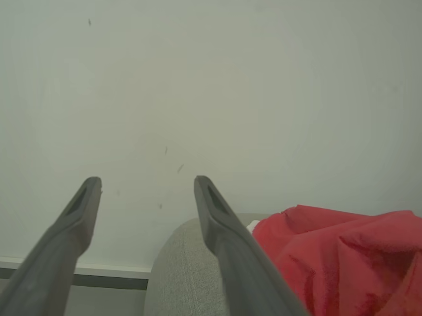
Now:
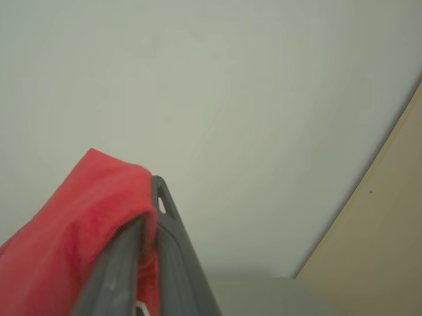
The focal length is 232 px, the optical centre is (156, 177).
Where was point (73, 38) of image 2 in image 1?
out of view
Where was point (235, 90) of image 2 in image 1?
out of view
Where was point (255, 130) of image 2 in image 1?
out of view
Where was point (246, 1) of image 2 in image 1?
out of view
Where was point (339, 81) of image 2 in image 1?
out of view
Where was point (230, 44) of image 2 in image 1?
out of view
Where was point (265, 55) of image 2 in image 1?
out of view
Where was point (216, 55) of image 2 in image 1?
out of view
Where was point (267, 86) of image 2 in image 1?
out of view
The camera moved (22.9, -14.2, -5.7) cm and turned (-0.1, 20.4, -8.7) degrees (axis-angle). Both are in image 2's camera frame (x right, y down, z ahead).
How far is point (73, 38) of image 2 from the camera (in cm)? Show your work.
In image 1: out of view, so can't triangulate
Depth by eye ≈ 36.1 cm
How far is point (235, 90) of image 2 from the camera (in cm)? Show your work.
In image 1: out of view, so can't triangulate
Depth by eye ≈ 45.5 cm
